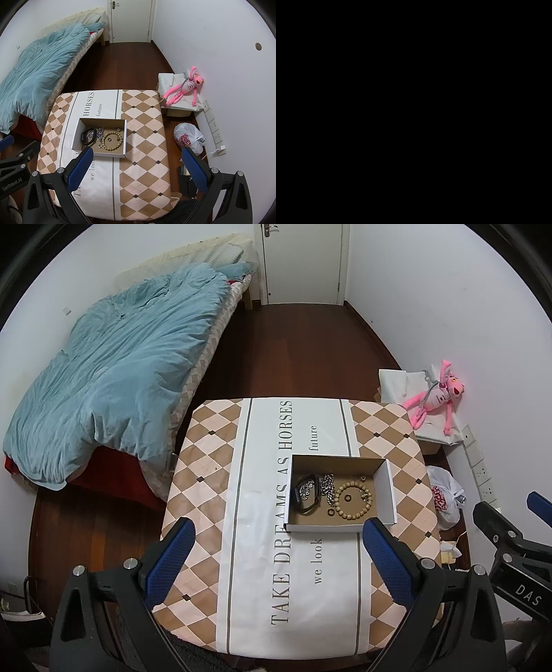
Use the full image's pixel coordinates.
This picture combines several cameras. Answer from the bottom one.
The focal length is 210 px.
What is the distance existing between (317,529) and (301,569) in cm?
8.0

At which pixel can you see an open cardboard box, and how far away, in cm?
(389, 489), 32.3 cm

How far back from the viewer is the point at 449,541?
2.174ft

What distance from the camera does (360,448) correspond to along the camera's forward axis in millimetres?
436

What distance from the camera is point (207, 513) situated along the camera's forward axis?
0.378 meters

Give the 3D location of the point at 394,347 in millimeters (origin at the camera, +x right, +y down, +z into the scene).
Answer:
(811, -775, 1162)

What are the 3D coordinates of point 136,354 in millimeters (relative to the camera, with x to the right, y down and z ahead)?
(-380, -278, 425)

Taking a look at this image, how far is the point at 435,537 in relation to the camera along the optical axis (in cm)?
32.3

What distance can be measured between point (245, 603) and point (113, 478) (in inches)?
21.40

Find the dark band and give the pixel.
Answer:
(306, 493)

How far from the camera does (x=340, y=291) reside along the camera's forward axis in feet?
5.629

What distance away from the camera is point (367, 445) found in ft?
1.442

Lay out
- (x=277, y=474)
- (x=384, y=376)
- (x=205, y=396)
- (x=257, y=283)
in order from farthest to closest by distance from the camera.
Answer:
(x=257, y=283) → (x=205, y=396) → (x=384, y=376) → (x=277, y=474)

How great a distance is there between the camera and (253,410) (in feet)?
1.643

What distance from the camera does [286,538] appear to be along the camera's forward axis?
0.353 metres

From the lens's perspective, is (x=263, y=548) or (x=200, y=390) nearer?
(x=263, y=548)

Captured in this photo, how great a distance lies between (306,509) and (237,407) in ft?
0.996

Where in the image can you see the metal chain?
(328, 488)

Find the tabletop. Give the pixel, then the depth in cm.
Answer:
(207,466), 43.0 cm

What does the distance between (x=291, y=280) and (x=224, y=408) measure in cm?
209.6

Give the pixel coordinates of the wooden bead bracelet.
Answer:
(353, 500)

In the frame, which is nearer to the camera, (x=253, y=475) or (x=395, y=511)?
(x=395, y=511)
